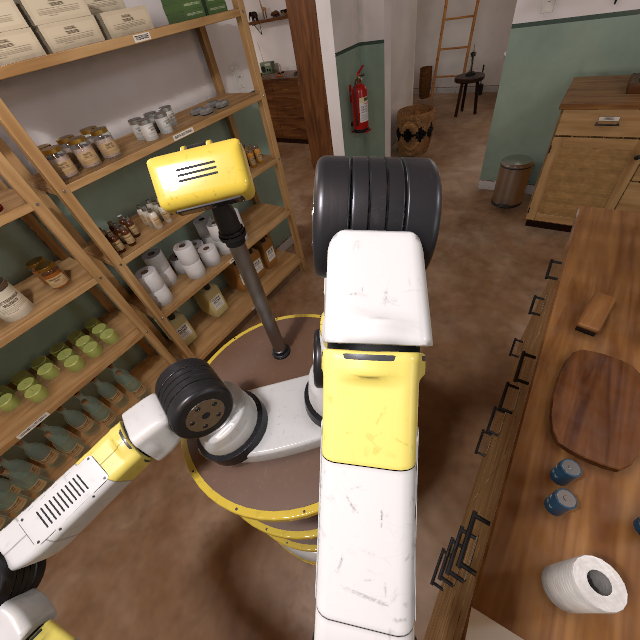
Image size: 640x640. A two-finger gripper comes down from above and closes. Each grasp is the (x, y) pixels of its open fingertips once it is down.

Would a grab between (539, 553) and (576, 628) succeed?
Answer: No

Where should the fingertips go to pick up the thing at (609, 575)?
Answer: [[569, 549], [609, 623]]

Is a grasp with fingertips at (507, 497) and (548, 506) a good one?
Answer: No

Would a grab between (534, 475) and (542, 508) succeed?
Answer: No

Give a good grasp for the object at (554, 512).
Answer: [[545, 488], [573, 518]]

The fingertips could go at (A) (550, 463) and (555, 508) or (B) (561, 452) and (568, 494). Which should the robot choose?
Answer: B

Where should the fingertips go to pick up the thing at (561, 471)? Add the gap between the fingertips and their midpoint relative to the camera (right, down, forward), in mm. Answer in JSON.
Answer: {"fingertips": [[551, 460], [578, 485]], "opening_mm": 54, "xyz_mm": [468, 292, 600]}

